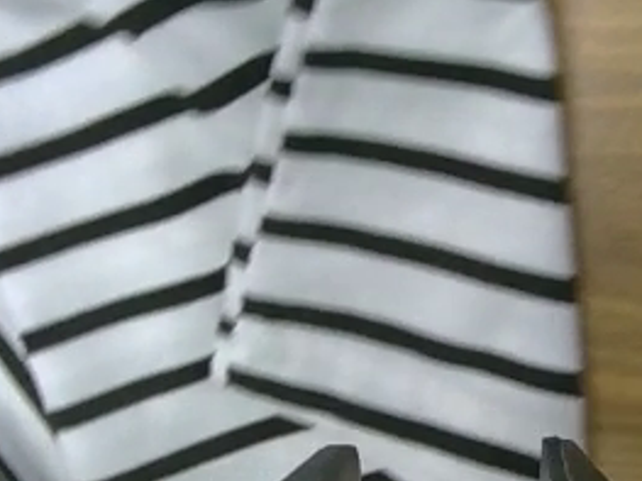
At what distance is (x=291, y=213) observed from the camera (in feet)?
0.669

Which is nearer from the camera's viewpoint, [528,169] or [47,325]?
[528,169]

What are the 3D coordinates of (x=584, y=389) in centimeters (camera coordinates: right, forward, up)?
(5.5, 19.5, -3.1)

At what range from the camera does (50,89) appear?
0.698 ft

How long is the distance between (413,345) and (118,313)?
67 mm

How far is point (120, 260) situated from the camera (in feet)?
0.718

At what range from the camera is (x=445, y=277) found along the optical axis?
19.9cm

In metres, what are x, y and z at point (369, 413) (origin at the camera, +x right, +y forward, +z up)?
(0.011, 0.209, -0.038)

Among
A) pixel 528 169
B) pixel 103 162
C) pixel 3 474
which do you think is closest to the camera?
pixel 528 169

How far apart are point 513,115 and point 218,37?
58 mm

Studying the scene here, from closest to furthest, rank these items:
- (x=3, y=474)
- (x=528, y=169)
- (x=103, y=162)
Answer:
1. (x=528, y=169)
2. (x=103, y=162)
3. (x=3, y=474)

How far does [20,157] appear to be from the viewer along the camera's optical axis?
22.0 centimetres

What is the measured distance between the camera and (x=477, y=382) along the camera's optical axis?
0.199 meters

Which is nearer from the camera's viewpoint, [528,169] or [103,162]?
[528,169]

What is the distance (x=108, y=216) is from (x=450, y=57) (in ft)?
0.266

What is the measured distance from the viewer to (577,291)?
0.193 m

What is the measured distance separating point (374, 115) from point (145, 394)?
84 millimetres

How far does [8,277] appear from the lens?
0.228 m

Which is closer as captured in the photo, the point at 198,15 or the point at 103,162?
the point at 198,15

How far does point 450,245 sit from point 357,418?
0.044 metres

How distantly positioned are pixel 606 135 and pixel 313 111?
0.058 metres

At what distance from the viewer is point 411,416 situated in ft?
0.673

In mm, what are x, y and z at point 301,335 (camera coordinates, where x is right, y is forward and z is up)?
(-4, 210, -21)
